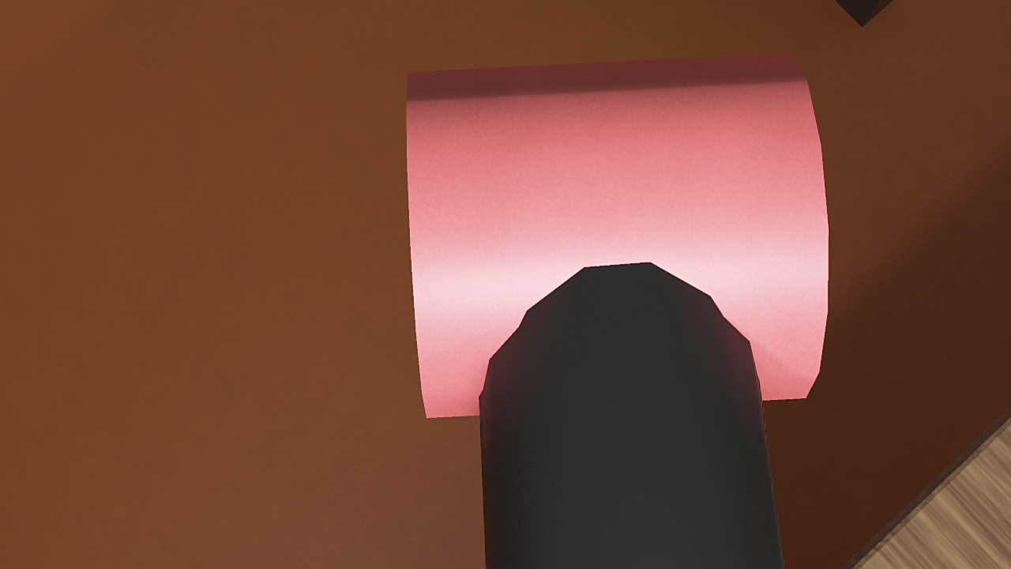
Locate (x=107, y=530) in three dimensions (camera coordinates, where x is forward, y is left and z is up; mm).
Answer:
(1548, 389, -241)

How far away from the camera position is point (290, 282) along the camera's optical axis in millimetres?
1593

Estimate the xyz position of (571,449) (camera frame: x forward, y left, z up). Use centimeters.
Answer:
(29.6, -1.2, -3.1)

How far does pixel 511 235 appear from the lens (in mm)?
311

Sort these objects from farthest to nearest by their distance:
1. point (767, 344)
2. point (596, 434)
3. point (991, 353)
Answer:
point (991, 353) > point (767, 344) > point (596, 434)

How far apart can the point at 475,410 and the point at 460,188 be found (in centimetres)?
5.3

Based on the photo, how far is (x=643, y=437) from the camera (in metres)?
0.29

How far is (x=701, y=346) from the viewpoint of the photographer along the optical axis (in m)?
0.31

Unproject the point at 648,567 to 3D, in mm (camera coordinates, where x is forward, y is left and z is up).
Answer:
(281, -25, -50)

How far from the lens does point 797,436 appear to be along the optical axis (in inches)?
61.58

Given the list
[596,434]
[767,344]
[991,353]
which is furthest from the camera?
[991,353]

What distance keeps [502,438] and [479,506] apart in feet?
4.12

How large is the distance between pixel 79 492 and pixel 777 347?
52.55 inches

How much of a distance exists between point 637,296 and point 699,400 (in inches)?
0.94

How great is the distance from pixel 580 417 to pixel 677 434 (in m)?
0.02

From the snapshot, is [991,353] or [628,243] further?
[991,353]

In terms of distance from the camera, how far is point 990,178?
63.45 inches

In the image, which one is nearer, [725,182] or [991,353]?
[725,182]

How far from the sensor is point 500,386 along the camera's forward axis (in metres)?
0.32

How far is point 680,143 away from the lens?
0.32m

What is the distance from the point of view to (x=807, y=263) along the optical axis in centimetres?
31.3

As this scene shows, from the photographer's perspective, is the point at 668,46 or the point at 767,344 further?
the point at 668,46
